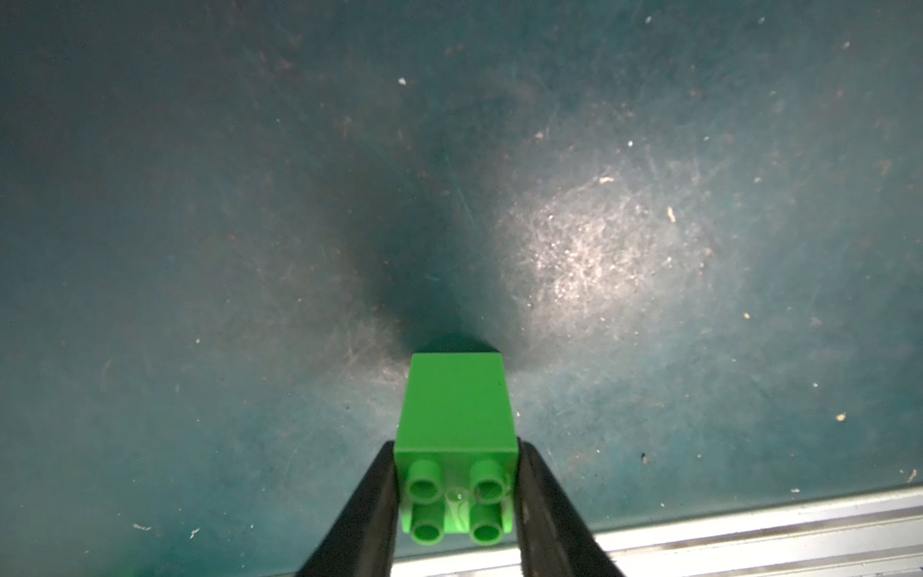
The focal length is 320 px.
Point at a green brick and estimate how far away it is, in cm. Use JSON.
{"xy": [456, 445], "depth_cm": 8.2}
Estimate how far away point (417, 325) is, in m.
0.107
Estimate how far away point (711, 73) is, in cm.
7.9
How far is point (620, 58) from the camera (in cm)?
7.9
